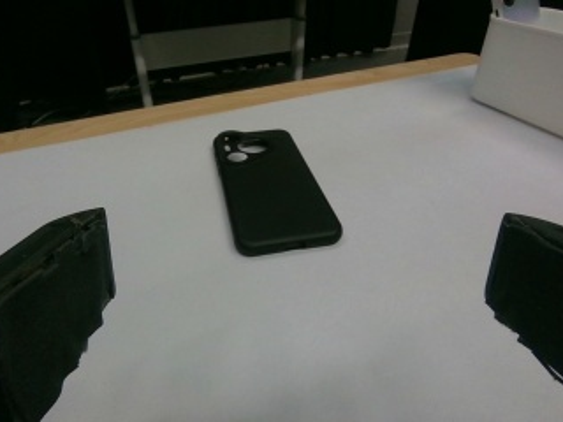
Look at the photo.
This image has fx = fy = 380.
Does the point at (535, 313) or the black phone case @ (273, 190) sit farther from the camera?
The black phone case @ (273, 190).
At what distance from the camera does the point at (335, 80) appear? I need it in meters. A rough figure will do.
0.58 m.
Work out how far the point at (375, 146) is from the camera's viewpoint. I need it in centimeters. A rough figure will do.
39 cm.
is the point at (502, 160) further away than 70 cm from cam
No.
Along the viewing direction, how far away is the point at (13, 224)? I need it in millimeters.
278 mm.
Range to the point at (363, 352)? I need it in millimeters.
209 mm.
